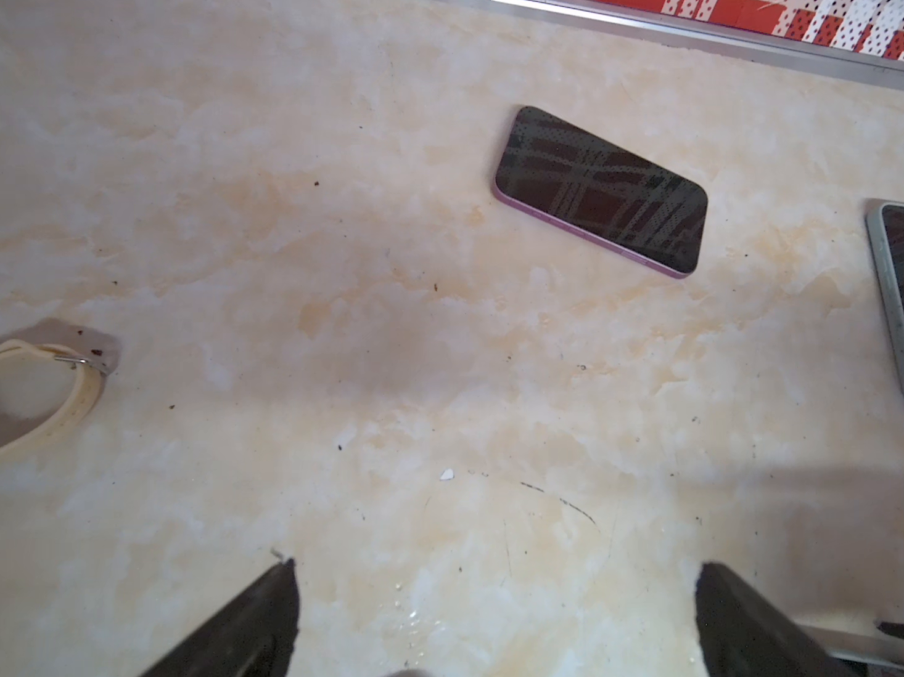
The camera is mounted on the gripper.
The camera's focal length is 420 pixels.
In the left-right direction, the cream strap is displaced from the claw by 21.4 centimetres to the left.
Measured sideways from the fingers, the position of the pale grey rubbery phone case at (890, 288) is 28.9 centimetres to the right.
From the hand camera's perspective, the cream strap is offset from the gripper centerline by 0.3 centimetres up.
